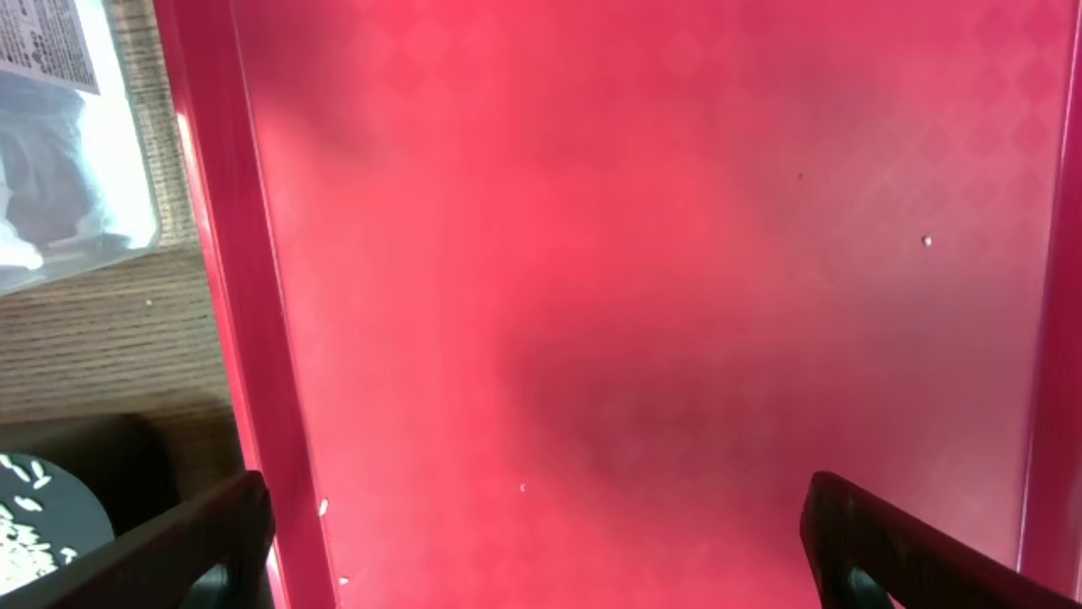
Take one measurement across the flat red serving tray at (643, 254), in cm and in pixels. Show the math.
True size ≈ 27.3 cm
Edge pixels: (284, 304), (1040, 304)
Size in pixels = 1040 - 284 = 756 px
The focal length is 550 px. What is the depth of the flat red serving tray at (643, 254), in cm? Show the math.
Depth = focal length × true size / size in pixels = 550 × 27.3 / 756 = 19.9 cm
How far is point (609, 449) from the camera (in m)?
0.20
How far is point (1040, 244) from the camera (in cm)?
19.9
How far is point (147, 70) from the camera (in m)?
0.17
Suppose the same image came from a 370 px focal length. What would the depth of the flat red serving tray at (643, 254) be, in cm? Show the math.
Depth = focal length × true size / size in pixels = 370 × 27.3 / 756 = 13.4 cm
